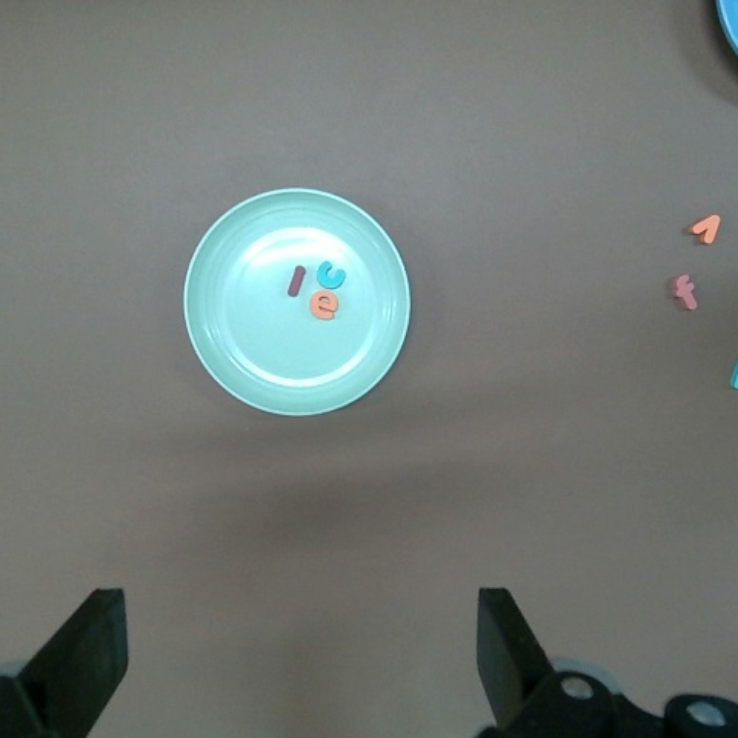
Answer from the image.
How far away from the viewer does the green plate sit? Roughly is fine. Answer: 54 cm.
What's the actual width across the green plate? Roughly is fine. Answer: 20 cm.
